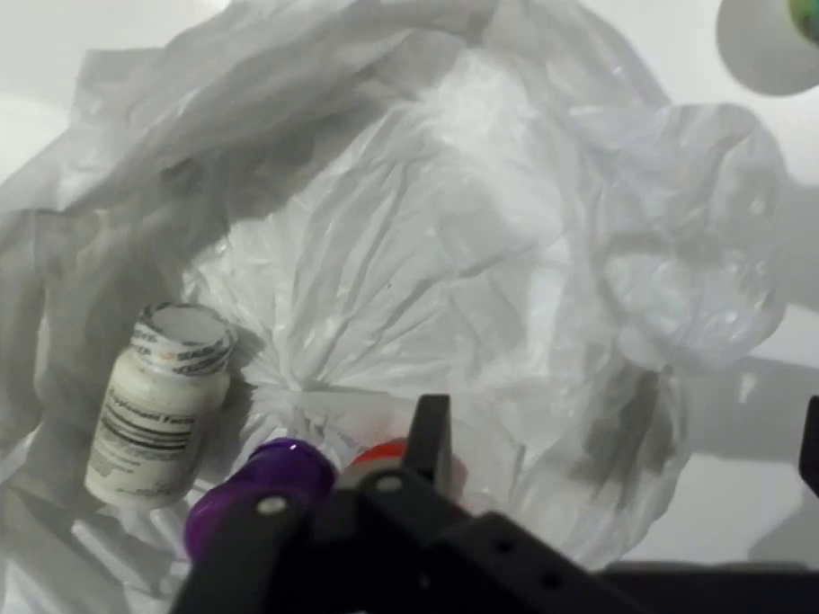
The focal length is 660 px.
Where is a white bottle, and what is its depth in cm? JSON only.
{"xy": [164, 396], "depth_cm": 26.9}
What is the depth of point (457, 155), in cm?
26.9
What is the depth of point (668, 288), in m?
0.232
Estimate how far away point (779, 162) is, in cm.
26.3
